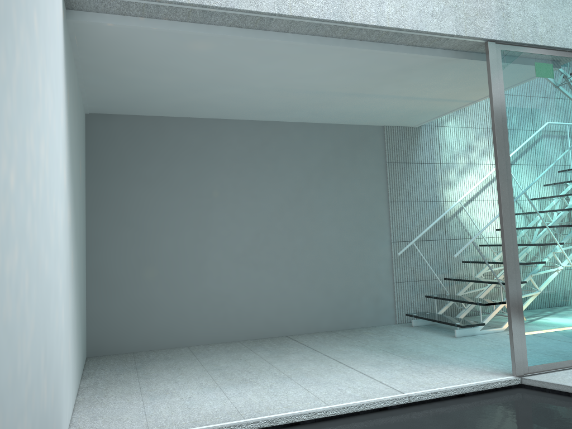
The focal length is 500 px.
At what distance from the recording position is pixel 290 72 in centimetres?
340

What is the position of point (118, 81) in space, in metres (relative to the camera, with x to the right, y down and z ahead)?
(-1.15, -0.80, 3.42)

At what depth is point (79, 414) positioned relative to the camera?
2.57 metres

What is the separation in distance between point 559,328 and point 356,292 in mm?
2018

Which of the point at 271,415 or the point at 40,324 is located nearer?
the point at 40,324

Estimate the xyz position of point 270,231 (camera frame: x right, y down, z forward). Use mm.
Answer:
(-147, 316, 4577)

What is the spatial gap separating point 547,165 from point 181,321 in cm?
305

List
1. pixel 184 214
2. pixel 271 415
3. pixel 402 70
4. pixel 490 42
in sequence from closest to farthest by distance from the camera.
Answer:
1. pixel 271 415
2. pixel 490 42
3. pixel 402 70
4. pixel 184 214

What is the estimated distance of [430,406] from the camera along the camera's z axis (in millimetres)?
2640

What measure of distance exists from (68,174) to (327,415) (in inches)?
70.3

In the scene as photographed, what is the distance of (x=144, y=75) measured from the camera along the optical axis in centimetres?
333

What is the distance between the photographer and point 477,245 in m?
5.31

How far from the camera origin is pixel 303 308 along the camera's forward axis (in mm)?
4605

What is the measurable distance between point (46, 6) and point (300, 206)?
3218mm

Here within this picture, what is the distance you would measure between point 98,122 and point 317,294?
248 cm

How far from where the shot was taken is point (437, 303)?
200 inches

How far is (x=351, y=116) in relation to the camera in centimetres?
466

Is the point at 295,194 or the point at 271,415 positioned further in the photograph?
the point at 295,194

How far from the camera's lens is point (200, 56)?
3.03m

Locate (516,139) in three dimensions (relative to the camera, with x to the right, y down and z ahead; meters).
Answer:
(1.44, -0.36, 3.10)

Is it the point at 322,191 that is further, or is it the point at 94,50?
the point at 322,191

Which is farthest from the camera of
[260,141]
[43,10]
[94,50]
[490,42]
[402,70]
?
[260,141]

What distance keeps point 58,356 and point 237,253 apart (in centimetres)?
252
